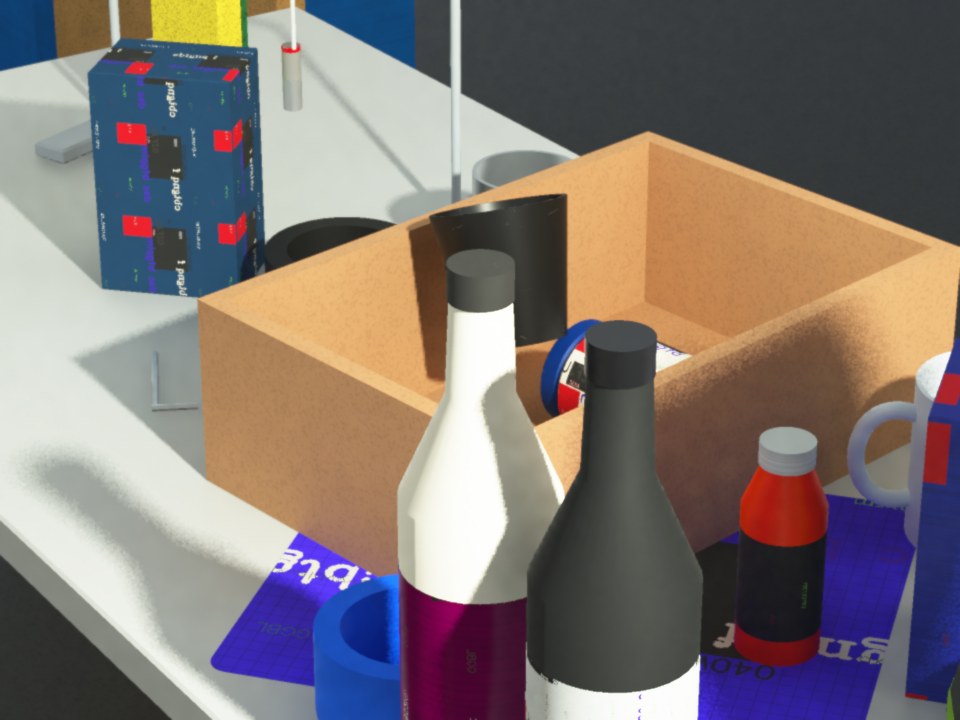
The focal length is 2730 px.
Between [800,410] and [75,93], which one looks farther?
[75,93]

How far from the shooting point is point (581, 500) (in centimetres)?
115.1

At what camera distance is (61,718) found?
2.710 meters

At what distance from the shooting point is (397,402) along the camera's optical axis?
1.472 m

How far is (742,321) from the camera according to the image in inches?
70.48

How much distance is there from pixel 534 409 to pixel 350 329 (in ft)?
0.436

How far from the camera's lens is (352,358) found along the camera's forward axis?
1673 millimetres

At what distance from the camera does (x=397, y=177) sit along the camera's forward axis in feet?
6.751

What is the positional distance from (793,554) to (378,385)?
0.799ft

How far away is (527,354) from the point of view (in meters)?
1.782

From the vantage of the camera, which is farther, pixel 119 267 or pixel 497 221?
pixel 119 267

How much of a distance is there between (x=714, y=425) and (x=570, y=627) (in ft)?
1.302

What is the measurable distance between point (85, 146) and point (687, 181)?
0.536 metres

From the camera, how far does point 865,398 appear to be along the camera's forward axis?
163.0cm

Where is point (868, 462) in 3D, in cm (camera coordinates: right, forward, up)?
(23.5, 165.5, -6.2)

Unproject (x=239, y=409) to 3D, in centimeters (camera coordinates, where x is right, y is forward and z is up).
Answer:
(-14.0, 158.8, -2.9)

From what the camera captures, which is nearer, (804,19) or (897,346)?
(897,346)
